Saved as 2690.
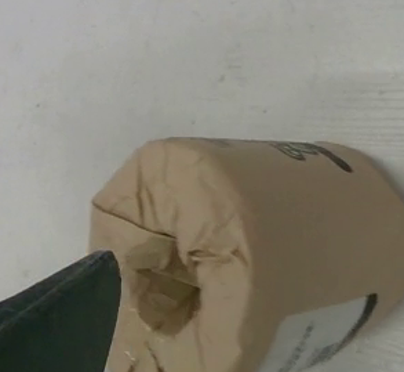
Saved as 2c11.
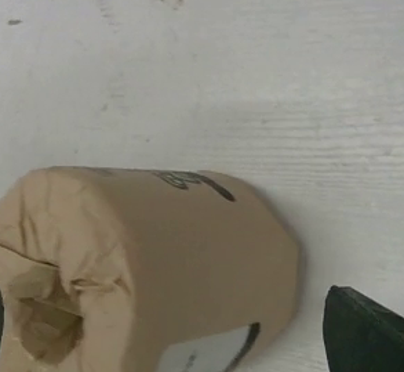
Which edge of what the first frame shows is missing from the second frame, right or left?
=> left
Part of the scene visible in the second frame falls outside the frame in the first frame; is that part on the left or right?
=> right
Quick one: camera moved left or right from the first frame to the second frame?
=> right
